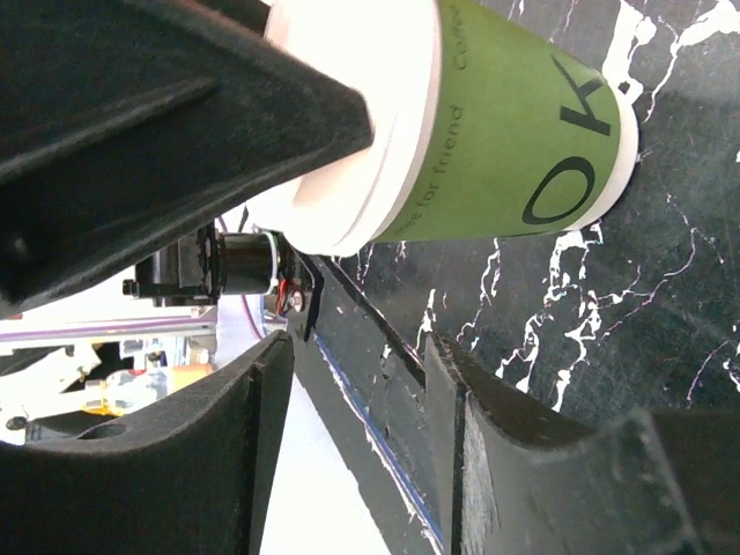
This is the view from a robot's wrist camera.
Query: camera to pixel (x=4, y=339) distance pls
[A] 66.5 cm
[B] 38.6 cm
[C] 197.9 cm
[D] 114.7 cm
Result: A
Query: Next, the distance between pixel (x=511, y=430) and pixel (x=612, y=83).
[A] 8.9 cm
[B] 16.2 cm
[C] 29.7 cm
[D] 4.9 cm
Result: B
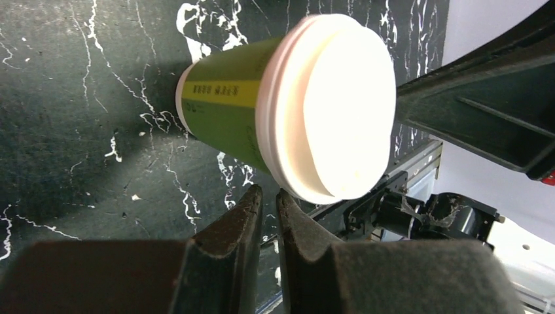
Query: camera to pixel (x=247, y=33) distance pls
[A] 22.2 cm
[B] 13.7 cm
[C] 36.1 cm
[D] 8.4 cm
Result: A
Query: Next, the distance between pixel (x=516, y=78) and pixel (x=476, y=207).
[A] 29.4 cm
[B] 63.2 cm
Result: A
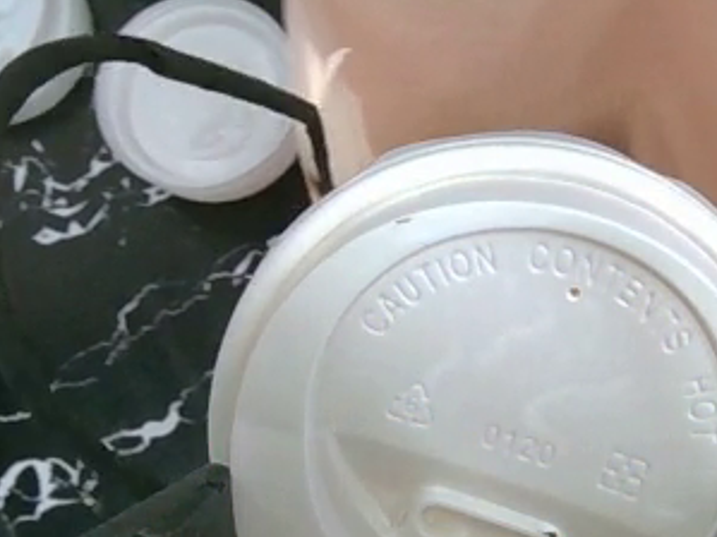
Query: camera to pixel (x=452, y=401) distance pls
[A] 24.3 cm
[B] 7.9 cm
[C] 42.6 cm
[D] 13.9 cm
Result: D
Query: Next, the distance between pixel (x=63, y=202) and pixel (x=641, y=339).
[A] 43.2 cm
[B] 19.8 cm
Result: A
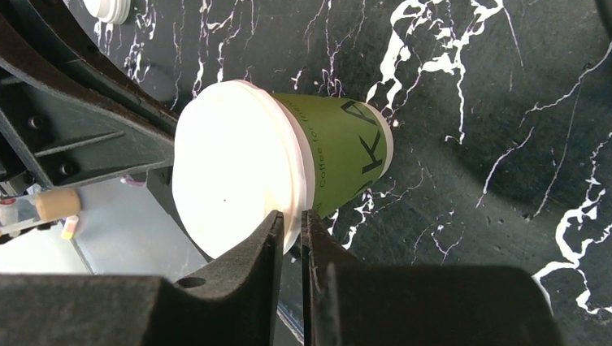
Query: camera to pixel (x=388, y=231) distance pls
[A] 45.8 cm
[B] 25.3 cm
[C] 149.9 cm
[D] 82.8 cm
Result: B
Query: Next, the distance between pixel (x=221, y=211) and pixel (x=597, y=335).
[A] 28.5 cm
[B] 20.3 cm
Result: B
